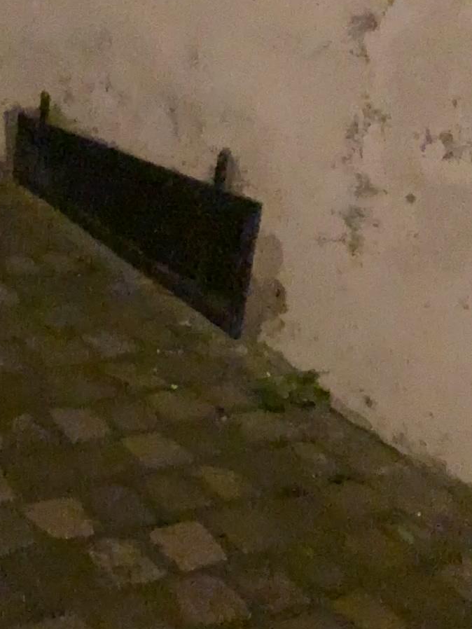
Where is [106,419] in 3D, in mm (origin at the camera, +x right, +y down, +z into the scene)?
(-195, 157, 1665)

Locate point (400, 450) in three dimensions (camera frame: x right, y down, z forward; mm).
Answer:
(260, 216, 1774)

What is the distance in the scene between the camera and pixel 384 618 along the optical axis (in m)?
1.36

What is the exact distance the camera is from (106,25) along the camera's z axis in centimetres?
223

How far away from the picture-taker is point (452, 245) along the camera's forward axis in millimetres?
1663

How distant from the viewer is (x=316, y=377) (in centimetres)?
190

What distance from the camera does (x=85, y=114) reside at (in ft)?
7.64

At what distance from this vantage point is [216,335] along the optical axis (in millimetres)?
2008

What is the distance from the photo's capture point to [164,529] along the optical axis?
1439 mm

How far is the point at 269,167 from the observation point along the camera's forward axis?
75.8 inches

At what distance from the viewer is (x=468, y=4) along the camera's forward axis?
5.21 ft

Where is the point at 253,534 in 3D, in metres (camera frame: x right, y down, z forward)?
(0.02, 0.29, 1.47)
